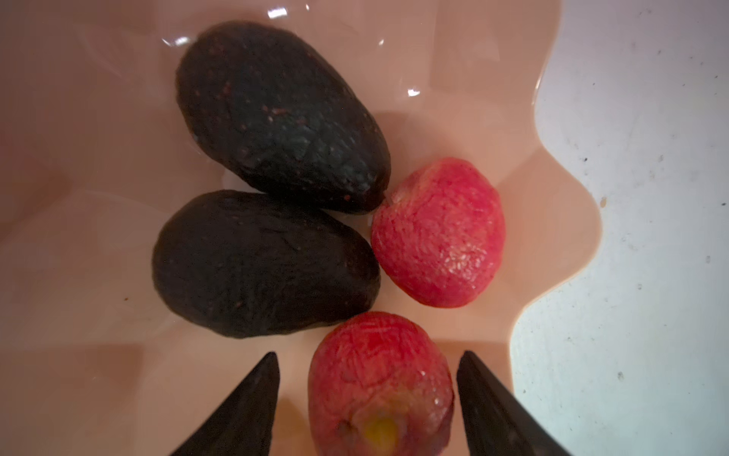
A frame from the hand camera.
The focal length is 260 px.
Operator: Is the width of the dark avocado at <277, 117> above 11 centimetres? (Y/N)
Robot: N
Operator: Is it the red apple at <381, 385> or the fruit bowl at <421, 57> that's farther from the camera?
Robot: Given the red apple at <381, 385> and the fruit bowl at <421, 57>, the farther one from the lens is the fruit bowl.
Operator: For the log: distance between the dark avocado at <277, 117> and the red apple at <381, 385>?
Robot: Taking depth into account, the dark avocado at <277, 117> and the red apple at <381, 385> are 9.2 centimetres apart.
